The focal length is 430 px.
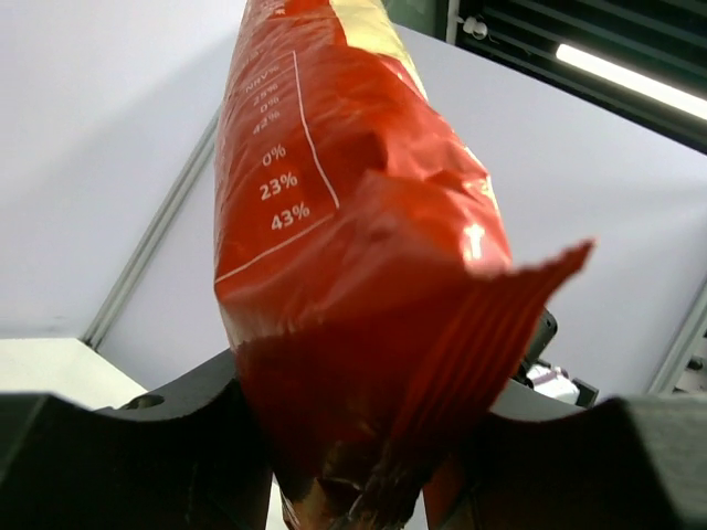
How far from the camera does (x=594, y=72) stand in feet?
7.845

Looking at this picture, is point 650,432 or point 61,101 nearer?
point 650,432

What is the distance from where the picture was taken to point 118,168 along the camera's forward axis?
0.806m

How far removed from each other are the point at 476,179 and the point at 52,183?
2.694ft

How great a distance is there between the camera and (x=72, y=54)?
63.0 cm

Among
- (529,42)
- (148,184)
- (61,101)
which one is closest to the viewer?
(61,101)

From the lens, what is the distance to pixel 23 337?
797 millimetres

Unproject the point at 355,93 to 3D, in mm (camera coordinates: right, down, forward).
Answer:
(0, -35, 85)

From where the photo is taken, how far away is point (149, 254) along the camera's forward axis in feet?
3.175

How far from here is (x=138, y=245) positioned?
0.959 meters

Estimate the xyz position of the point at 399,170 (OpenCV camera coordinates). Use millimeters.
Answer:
(7, -16, 70)

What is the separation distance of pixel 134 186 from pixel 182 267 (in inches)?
7.83

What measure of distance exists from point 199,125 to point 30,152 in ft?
1.210

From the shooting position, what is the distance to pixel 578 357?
0.804 metres

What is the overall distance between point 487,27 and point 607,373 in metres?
2.341

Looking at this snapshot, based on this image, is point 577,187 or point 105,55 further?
point 577,187

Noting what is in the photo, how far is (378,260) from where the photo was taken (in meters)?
0.061

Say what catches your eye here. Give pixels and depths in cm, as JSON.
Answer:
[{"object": "ceiling light strip", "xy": [630, 72], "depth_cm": 227.7}]
